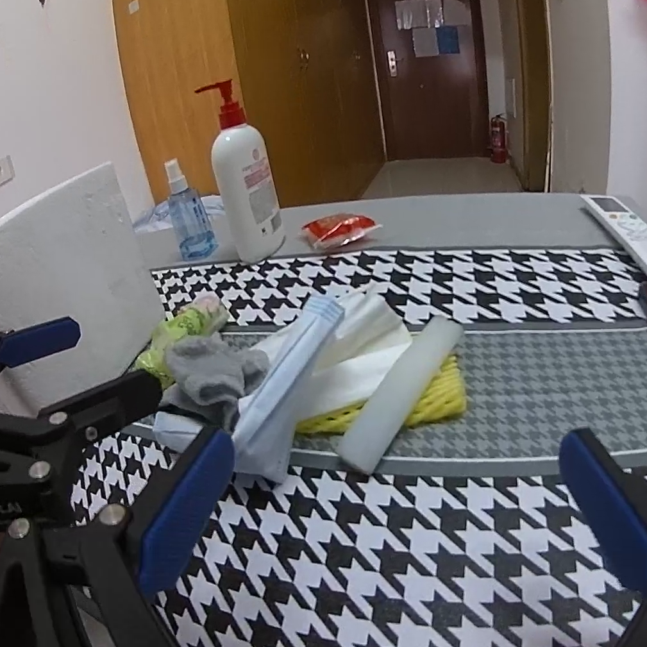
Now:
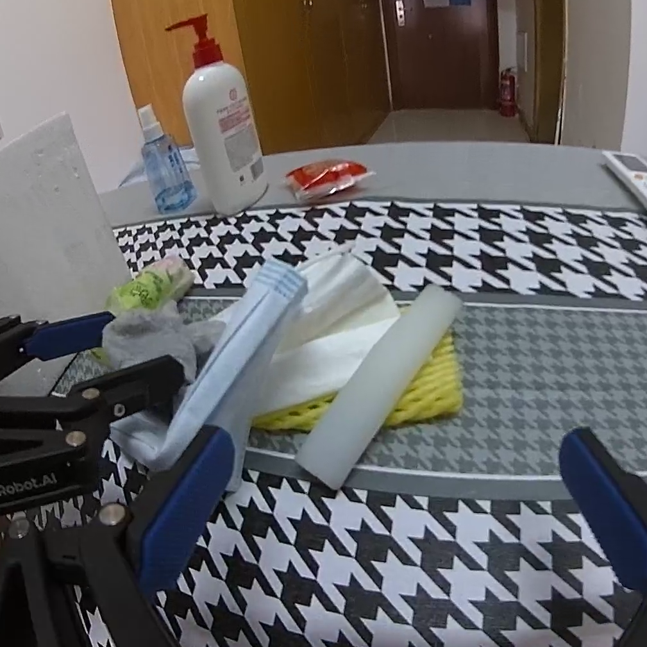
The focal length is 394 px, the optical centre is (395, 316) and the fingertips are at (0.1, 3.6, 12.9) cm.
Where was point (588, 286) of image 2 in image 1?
[567, 313]
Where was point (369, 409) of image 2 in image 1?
[392, 412]
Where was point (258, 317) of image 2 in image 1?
[309, 338]
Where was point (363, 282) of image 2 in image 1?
[382, 314]
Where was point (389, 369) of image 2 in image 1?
[406, 382]
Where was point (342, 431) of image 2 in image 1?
[371, 430]
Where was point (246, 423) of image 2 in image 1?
[292, 428]
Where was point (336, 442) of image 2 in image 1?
[367, 439]
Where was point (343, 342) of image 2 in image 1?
[368, 361]
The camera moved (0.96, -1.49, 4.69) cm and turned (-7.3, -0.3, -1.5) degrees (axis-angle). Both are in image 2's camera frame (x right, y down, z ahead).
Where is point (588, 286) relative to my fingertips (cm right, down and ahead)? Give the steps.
In image 1: (567, 313)
Lens distortion: too large to triangulate
Estimated depth ≈ 22.5 cm
Right of the camera ≈ 12.1 cm
Down from the camera ≈ -1.9 cm
From the fingertips = (right, down, depth) − fingertips = (12.1, -1.9, 22.5) − (0.1, 3.6, 12.9) = (12.0, -5.5, 9.6) cm
Between the fingers? no
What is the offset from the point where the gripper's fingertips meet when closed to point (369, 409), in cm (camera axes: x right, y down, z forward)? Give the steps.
In image 1: (392, 412)
Lens distortion: small
With the camera's turn undone = (392, 412) rotated by (7.3, 0.3, 1.5) degrees = (392, 360)
Parallax in y = 360 − 409 = -49 px
Pixels from centre = 360 − 316 = 44 px
Depth = (focal length × move down − pixels from centre × move ahead) ÷ parallax = (394 × (-1.49) − 44 × 4.69) ÷ (-49) = (-587.06 − 206.36) ÷ (-49) = -793.42 ÷ (-49) = 16.2 cm
Right of the camera = (x − centre x) × depth ÷ focal length = (369 − 395) × 16.2 ÷ 394 = -1.1 cm
Down from the camera = (y − centre y) × depth ÷ focal length = (409 − 316) × 16.2 ÷ 394 = 3.8 cm
From the fingertips = (right, down, depth) − fingertips = (-1.1, 3.8, 16.2) − (0.1, 3.6, 12.9) = (-1.2, 0.2, 3.3) cm
Between the fingers? no
